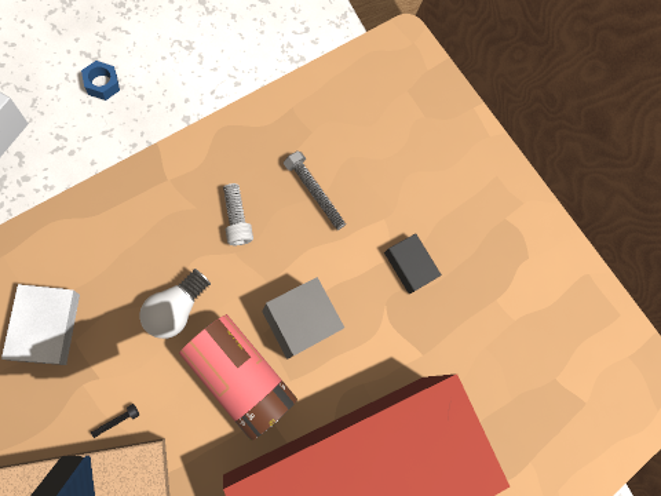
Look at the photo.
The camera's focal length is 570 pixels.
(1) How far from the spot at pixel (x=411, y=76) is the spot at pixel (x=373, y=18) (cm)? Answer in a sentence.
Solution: The direct distance between the spot at pixel (x=373, y=18) and the spot at pixel (x=411, y=76) works out to 81.9 cm.
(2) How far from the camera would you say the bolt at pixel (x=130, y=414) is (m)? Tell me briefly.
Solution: The depth of the bolt at pixel (x=130, y=414) is 0.302 m.
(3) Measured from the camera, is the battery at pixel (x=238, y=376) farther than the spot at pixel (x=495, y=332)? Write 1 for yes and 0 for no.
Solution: 0
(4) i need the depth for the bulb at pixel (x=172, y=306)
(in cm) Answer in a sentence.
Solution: The camera is separated from the bulb at pixel (x=172, y=306) by 30.4 cm.
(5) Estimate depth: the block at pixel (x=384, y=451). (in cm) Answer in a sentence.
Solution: The block at pixel (x=384, y=451) is at a depth of 27.9 cm.
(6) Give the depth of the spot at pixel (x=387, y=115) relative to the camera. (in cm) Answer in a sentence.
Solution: The range from the camera to the spot at pixel (x=387, y=115) is 38.6 cm.
